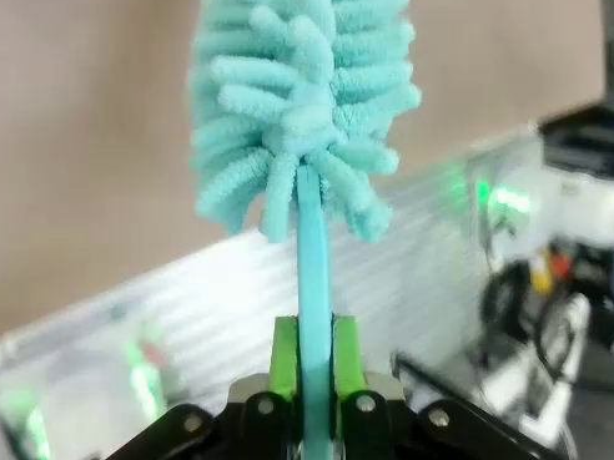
**How far from the camera would you say the spot at (40, 243) is?
Options: 59.7cm | 31.5cm**
31.5cm

**The spot at (176, 314) is how far from the spot at (63, 100)?
Options: 31.8cm | 66.3cm**
31.8cm

**Could you check if the spot at (120, 385) is closer to the camera than 90cm?
Options: Yes | No**
Yes

**distance camera the spot at (63, 100)
Options: 29.7cm | 64.6cm**
29.7cm

